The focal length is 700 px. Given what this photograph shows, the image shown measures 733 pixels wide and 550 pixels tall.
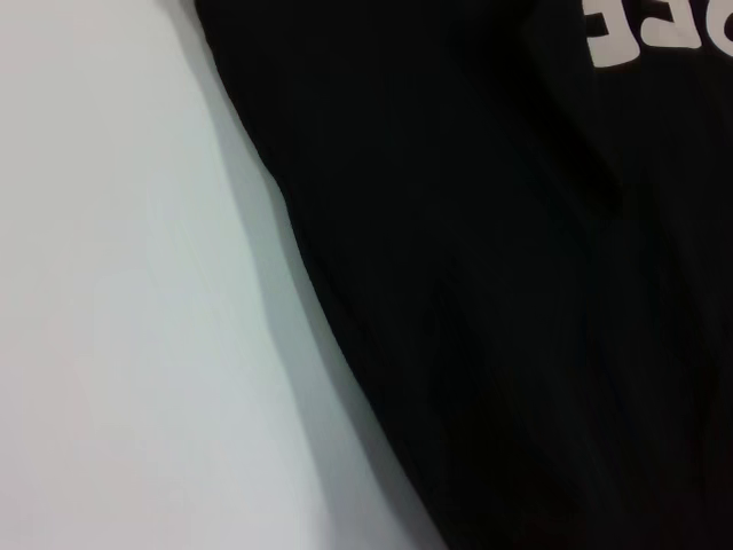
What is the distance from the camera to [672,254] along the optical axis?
0.825 ft

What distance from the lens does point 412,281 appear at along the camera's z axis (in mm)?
211

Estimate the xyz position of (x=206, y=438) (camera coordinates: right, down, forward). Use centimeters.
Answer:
(-3.9, 4.1, 18.1)

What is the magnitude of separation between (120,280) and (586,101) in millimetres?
167

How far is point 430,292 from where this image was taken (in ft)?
0.694

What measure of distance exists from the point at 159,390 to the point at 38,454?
31 millimetres

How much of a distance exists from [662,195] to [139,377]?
19.5 cm

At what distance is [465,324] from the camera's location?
210 millimetres

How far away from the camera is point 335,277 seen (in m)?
0.204

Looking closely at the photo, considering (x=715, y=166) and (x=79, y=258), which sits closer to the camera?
(x=79, y=258)

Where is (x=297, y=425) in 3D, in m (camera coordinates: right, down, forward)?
(-0.017, 0.040, 0.192)

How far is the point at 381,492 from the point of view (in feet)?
0.647

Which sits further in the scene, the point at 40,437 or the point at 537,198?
the point at 537,198

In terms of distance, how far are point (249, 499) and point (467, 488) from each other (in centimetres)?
6.5

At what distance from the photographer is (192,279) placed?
0.625 ft

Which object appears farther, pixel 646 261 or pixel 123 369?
pixel 646 261

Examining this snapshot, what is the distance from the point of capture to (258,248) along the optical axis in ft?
0.656

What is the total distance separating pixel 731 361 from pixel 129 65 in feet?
0.709

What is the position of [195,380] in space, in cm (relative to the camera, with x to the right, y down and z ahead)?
(-4.3, 2.7, 18.4)

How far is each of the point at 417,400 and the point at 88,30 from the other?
0.140 m

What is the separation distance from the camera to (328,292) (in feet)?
0.669
